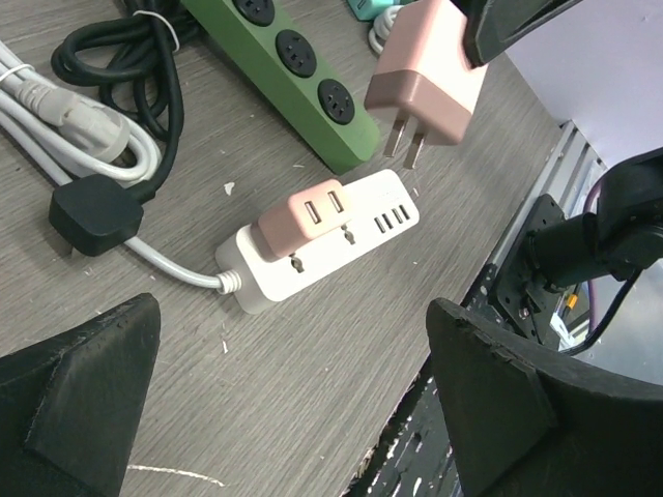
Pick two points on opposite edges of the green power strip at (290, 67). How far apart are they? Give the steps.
Actual size ≈ 4.9 cm
Endpoints: (262, 92), (312, 48)
Size in pixels = √((312 - 262)² + (92 - 48)²) = 67 px
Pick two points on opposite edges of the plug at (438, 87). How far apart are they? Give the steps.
Actual size ≈ 4.4 cm
Endpoints: (377, 64), (476, 102)
Size in pixels = √((476 - 377)² + (102 - 64)²) = 106 px
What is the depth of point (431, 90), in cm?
16.9
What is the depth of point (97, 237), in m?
0.21
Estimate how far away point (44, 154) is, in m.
0.23
